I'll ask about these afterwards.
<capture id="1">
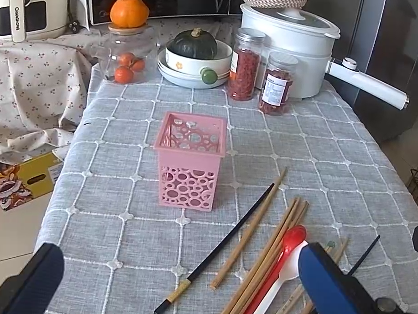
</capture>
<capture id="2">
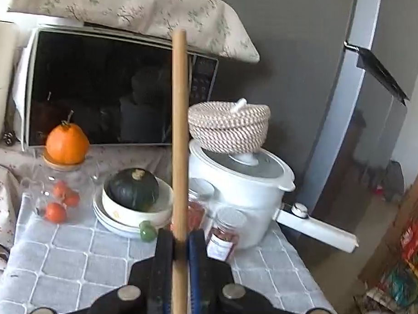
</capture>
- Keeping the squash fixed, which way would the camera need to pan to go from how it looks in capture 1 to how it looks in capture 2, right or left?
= right
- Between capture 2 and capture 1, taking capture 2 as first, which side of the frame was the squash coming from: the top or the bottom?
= the bottom
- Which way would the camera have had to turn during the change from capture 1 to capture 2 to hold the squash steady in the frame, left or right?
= left
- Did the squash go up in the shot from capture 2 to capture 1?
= yes
